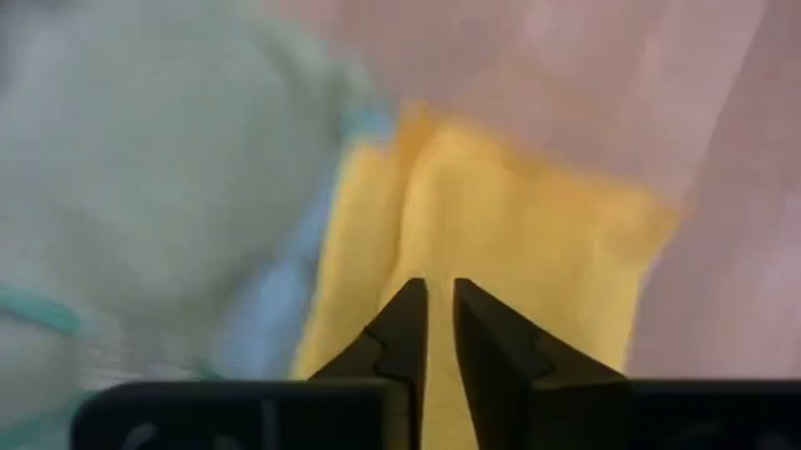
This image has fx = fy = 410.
How far to go forward till I'm level with the yellow towel at column 501, row 263?

Approximately 4.0 centimeters.

Should the end effector go left or right so it's aligned with the yellow towel at column 501, row 263?

It's right for the yellow towel at column 501, row 263.

